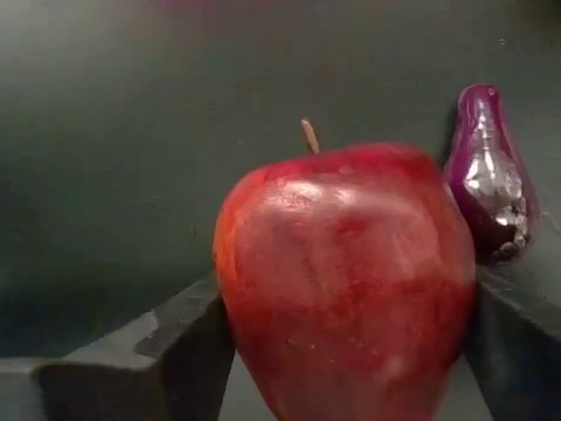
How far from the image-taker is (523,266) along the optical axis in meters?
0.118

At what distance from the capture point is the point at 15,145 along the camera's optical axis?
0.169 meters

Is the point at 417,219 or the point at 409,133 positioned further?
the point at 409,133

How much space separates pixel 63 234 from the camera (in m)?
0.162

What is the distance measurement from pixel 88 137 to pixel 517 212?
0.522 ft

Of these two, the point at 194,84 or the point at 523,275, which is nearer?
the point at 523,275

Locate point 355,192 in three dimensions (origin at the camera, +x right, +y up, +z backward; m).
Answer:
(0.015, 0.004, -0.074)

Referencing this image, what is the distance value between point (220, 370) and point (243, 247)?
3.0cm

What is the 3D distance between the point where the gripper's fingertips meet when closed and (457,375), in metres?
0.055

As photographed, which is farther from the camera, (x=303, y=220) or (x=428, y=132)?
(x=428, y=132)

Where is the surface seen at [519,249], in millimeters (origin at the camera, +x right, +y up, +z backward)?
(68, -11, -101)

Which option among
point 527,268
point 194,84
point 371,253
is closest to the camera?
point 371,253

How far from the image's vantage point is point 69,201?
16.2 cm

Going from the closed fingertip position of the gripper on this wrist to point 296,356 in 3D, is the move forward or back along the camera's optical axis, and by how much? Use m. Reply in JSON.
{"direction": "back", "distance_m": 0.030}

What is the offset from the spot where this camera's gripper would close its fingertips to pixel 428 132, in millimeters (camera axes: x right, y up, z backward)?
(31, 47, -19)

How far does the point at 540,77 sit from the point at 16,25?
0.682 ft

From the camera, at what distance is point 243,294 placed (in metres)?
0.080

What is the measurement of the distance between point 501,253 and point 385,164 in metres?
0.053

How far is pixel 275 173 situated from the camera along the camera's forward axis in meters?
0.081

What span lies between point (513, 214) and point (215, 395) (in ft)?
0.294

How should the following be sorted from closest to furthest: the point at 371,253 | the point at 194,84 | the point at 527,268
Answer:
the point at 371,253, the point at 527,268, the point at 194,84

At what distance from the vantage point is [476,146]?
0.352 ft

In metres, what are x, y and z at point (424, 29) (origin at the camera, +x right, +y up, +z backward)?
(0.050, 0.063, -0.128)

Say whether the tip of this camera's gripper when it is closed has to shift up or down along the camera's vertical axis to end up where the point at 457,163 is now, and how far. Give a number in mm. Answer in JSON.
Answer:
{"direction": "up", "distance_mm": 34}

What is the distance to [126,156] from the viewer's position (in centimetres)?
15.6

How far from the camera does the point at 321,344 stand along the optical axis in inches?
2.99
